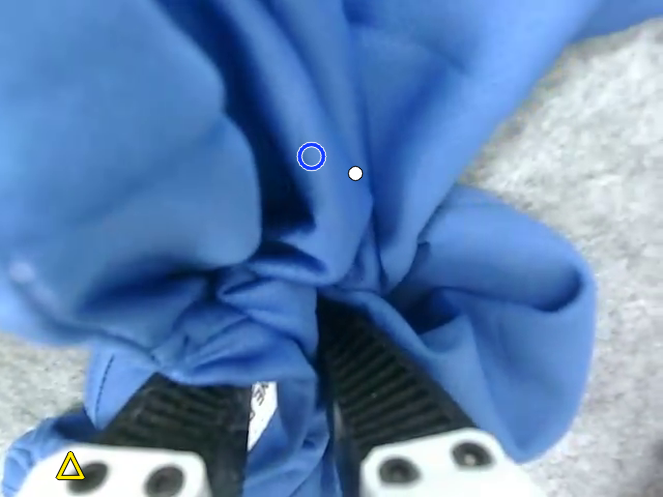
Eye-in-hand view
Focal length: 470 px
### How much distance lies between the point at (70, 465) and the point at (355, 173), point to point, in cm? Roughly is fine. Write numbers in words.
Seven centimetres

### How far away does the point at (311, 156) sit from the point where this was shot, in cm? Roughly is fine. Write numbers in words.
Nine centimetres

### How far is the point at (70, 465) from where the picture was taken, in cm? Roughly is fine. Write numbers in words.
Seven centimetres

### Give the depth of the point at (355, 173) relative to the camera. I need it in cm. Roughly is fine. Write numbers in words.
Ten centimetres

